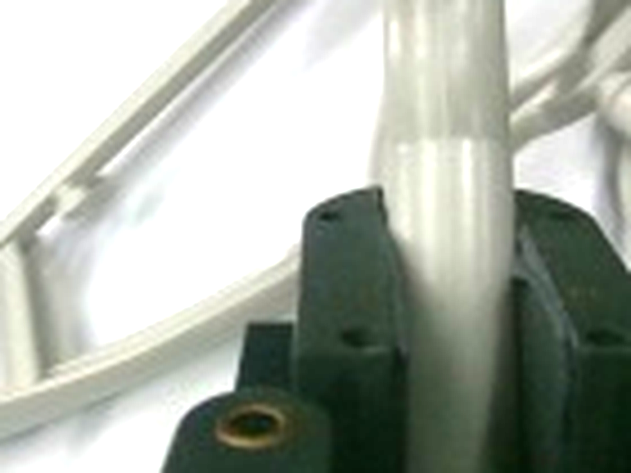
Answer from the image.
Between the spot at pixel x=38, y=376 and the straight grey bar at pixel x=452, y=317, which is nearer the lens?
the straight grey bar at pixel x=452, y=317
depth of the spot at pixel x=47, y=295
27.6 centimetres
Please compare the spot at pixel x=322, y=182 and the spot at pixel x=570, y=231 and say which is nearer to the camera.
the spot at pixel x=570, y=231
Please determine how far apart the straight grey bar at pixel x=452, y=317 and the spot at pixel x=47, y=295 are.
20.6 centimetres
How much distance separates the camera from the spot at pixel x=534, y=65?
24.9 centimetres
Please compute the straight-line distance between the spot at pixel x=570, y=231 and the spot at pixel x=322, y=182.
17.8 centimetres
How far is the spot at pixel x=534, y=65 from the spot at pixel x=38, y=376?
14.9 centimetres
